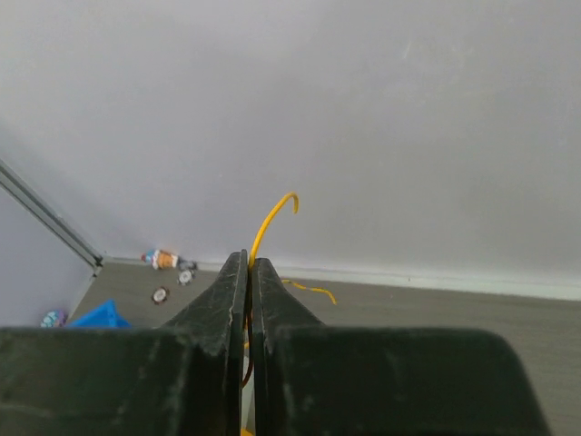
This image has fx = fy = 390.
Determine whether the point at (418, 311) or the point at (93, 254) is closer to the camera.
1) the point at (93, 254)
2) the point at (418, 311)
2
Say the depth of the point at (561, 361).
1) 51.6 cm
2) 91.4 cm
1
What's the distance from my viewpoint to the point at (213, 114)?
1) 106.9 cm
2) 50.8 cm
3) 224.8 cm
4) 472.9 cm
2
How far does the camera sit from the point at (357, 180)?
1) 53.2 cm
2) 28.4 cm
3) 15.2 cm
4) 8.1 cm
1
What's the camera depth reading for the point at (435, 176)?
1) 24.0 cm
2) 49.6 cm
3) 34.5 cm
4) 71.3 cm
2
